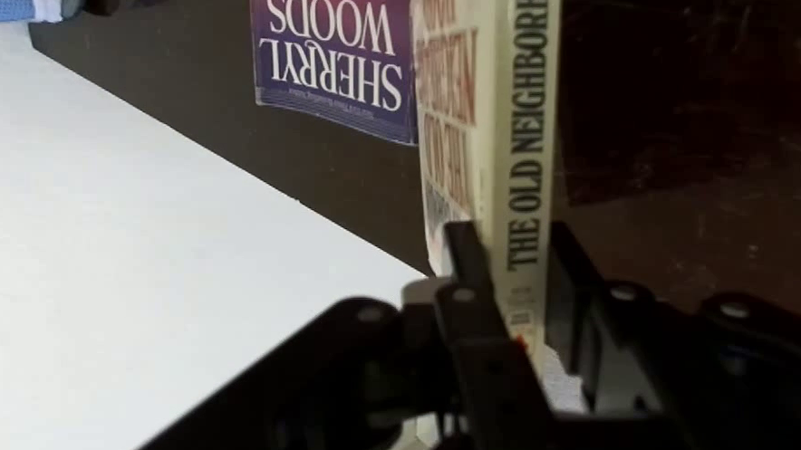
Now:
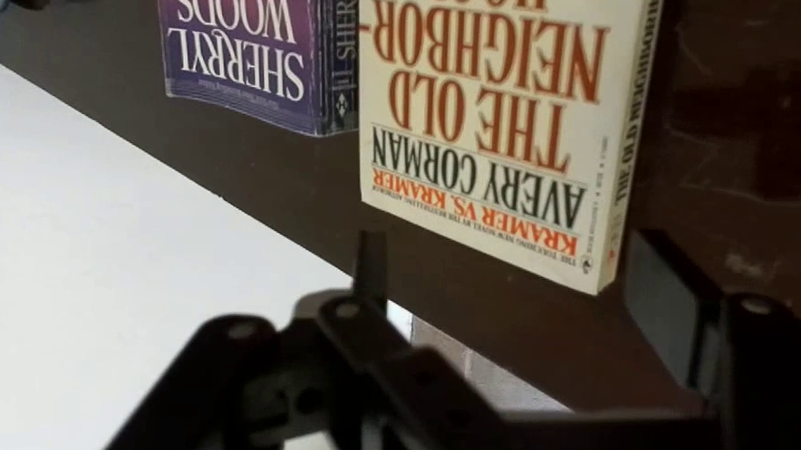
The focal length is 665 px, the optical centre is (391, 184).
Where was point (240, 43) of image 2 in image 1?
[334, 55]
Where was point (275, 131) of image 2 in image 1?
[358, 138]
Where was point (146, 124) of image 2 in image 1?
[221, 129]
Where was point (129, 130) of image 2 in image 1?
[202, 134]
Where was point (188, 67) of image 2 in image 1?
[278, 76]
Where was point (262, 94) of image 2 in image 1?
[356, 104]
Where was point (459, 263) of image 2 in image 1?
hidden
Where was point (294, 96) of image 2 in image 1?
[391, 106]
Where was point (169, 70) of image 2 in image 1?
[260, 79]
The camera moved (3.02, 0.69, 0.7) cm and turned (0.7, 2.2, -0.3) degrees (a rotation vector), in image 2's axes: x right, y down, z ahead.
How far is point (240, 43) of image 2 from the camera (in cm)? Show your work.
Same point in image 1: (334, 55)
Lens distortion: small
With the camera's turn undone = (334, 55) rotated by (-0.7, -2.2, 0.3) degrees = (309, 63)
Disparity in x = 309 − 240 = 69 px
Pixels from centre = 309 − 391 = -82 px
Depth = (focal length × move right − pixels from centre × move ahead) / disparity = (665 × 3.02 − (-82) × 0.7) / 69 = (2008.3 − (-57.4)) / 69 = 2065.7 / 69 = 29.9 cm
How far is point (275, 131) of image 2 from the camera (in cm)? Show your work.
Same point in image 1: (358, 138)
Lens distortion: small
With the camera's turn undone = (358, 138) rotated by (-0.7, -2.2, 0.3) degrees = (333, 146)
Disparity in x = 333 − 275 = 58 px
Pixels from centre = 333 − 391 = -58 px
Depth = (focal length × move right − pixels from centre × move ahead) / disparity = (665 × 3.02 − (-58) × 0.7) / 58 = (2008.3 − (-40.6)) / 58 = 2048.9 / 58 = 35.3 cm
